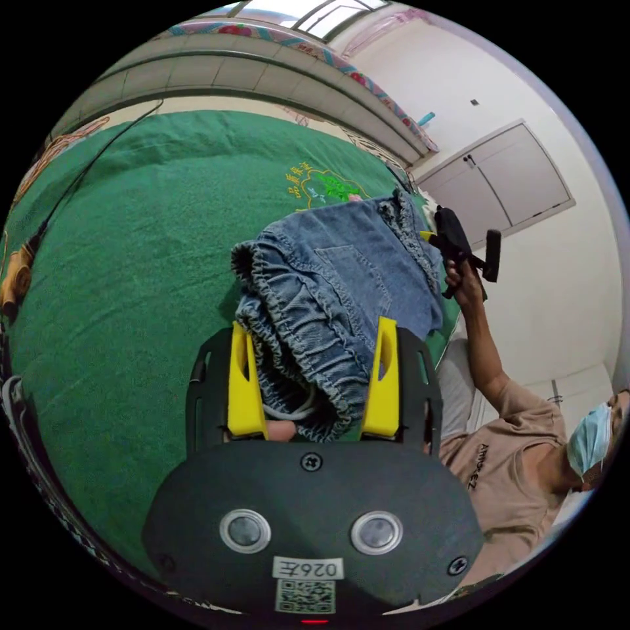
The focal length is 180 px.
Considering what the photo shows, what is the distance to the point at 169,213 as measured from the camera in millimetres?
136

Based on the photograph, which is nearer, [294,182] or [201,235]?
[201,235]

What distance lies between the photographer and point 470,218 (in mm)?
1489

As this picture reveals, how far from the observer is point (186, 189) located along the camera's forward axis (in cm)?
14.9

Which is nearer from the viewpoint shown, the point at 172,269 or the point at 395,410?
the point at 395,410

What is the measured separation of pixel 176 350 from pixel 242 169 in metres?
0.252

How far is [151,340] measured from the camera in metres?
0.115

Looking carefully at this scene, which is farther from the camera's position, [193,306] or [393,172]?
[393,172]

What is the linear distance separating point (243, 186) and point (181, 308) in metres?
0.178

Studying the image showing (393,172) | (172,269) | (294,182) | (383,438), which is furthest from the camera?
(393,172)

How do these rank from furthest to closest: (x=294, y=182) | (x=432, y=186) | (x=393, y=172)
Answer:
(x=432, y=186) > (x=393, y=172) > (x=294, y=182)

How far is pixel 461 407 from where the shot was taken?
37.8 cm

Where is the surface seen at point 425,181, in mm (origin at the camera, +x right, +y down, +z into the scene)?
(1293, -1646, 1598)

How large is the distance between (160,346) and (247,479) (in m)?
0.135

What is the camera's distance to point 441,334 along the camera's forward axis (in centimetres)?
40.4

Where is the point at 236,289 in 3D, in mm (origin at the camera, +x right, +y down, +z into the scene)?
(-77, -29, 166)

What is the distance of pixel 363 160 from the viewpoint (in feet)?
1.478

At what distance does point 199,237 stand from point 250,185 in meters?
0.113

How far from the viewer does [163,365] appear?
4.58 inches

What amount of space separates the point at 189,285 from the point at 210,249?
0.143ft

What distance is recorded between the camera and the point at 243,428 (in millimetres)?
62

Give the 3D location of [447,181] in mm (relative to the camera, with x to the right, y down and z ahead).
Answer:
(1496, -1588, 1434)

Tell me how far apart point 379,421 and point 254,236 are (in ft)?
0.678
